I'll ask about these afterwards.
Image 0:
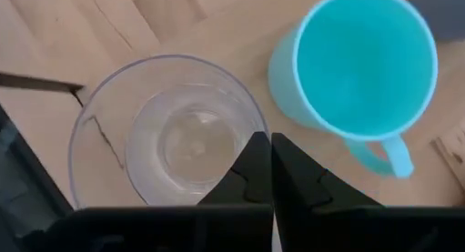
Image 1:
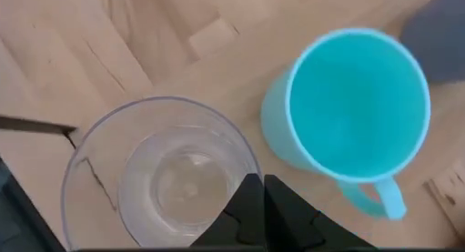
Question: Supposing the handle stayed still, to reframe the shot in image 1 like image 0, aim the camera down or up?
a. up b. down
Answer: b

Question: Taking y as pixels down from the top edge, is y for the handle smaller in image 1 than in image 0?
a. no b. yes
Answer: a

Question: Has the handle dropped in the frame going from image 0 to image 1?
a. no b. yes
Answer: b

